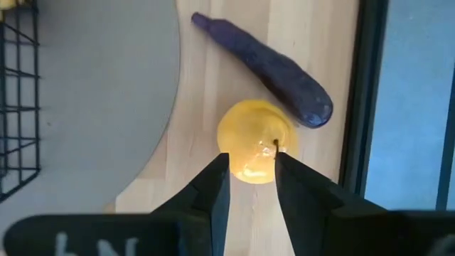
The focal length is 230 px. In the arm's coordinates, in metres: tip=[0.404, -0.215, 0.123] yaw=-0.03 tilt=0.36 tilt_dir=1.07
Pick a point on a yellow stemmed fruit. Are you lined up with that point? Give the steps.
Yellow stemmed fruit: pixel (250, 139)
Going straight down, the gripper lands at: (220, 143)
Gap right in the image: about 0.018 m
Gap up in the image: about 0.008 m
Image right, in the arm's axes = (cos(yaw), sin(yaw)) = (cos(-0.03), sin(-0.03)) = (1.000, -0.030)
Image up, in the arm's axes = (-sin(yaw), cos(yaw)) = (0.030, 1.000)
Move = gap right * image right + gap up * image up = 0.018 * (1.000, -0.030) + 0.008 * (0.030, 1.000) = (0.018, 0.007) m
New position = tip + move = (0.404, -0.215) + (0.018, 0.007) = (0.422, -0.208) m
Distance to move = sqrt(0.018^2 + 0.007^2) = 0.019 m
Lined up (within 0.02 m)? 0.019 < 0.02, so yes
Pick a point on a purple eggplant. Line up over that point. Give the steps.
Purple eggplant: pixel (274, 67)
Going straight down, the gripper lands at: (220, 143)
Gap right in the image: about 0.051 m
Gap up in the image: about 0.069 m
Image right, in the arm's axes = (cos(yaw), sin(yaw)) = (cos(-0.03), sin(-0.03)) = (1.000, -0.030)
Image up, in the arm's axes = (-sin(yaw), cos(yaw)) = (0.030, 1.000)
Move = gap right * image right + gap up * image up = 0.051 * (1.000, -0.030) + 0.069 * (0.030, 1.000) = (0.053, 0.067) m
New position = tip + move = (0.404, -0.215) + (0.053, 0.067) = (0.457, -0.148) m
Distance to move = sqrt(0.053^2 + 0.067^2) = 0.085 m
Lined up before the move (within 0.02 m)? 0.085 >= 0.02, so no
